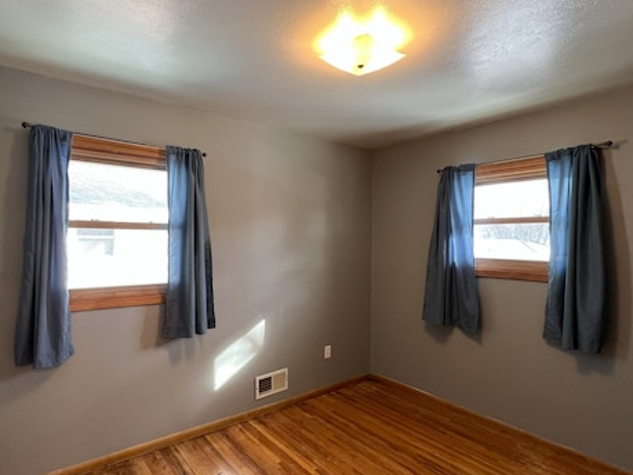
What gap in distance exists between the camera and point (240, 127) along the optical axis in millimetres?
2903

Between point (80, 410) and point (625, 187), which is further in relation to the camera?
point (625, 187)

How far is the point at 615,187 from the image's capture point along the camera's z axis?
104 inches

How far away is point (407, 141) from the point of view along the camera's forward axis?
3742mm

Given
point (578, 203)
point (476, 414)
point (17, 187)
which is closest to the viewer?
point (17, 187)

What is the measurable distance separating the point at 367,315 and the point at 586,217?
2072mm

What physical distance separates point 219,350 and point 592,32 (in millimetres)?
2881

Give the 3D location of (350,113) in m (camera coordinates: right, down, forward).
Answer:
(0.23, -0.95, 2.88)

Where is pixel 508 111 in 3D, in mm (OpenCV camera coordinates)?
(1389, -938, 2948)

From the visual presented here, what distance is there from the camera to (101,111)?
7.17ft

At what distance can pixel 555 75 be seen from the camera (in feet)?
7.68

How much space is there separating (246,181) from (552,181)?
7.32 ft

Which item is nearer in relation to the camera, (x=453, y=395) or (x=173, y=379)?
(x=173, y=379)

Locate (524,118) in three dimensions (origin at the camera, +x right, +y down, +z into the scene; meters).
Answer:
(1.55, -0.91, 3.03)

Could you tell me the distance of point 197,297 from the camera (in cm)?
250

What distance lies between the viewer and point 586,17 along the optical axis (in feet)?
5.73

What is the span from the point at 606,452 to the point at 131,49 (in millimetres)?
3797

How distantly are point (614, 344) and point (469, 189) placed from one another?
56.0 inches

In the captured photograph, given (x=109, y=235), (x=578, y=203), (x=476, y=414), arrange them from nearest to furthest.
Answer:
(x=109, y=235) → (x=578, y=203) → (x=476, y=414)

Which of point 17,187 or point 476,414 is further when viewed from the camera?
point 476,414

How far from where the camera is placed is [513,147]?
10.1ft

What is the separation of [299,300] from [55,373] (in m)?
1.99

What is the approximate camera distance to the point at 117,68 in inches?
76.3
